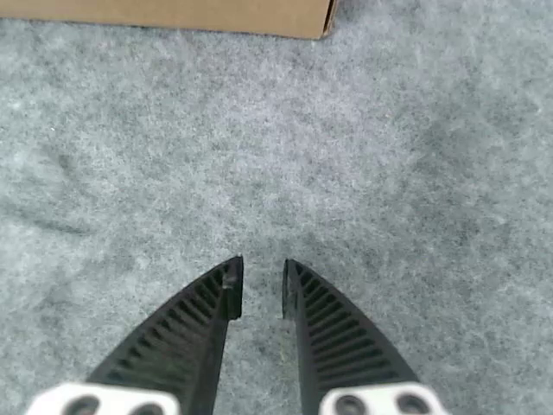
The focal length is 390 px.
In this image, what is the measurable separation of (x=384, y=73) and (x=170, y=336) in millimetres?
132

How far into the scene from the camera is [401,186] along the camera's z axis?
0.155 metres

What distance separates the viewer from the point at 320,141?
6.22 inches

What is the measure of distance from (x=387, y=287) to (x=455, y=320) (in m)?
0.028

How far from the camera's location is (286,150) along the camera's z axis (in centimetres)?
15.7

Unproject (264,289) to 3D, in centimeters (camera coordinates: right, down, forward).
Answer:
(-0.7, 3.0, 14.7)

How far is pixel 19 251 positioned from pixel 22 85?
0.068 metres

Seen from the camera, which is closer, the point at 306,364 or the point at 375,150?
the point at 306,364

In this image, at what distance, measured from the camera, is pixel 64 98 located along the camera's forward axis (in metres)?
0.159

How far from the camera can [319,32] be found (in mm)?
161

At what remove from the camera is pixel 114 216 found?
150 millimetres

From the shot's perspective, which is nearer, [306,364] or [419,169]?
[306,364]

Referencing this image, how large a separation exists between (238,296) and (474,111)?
0.123 metres

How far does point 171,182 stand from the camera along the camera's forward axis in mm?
153

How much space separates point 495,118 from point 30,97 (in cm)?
19.0

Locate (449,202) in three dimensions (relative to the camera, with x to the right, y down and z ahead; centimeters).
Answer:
(6.5, -0.2, 15.5)

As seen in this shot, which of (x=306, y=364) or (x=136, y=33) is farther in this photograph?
(x=136, y=33)

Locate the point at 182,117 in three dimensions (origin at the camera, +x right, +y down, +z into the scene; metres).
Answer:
(-0.041, -0.037, 0.159)

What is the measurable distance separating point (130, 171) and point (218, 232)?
42 millimetres

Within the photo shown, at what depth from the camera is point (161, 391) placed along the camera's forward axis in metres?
0.074

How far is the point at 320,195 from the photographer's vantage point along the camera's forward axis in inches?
6.06
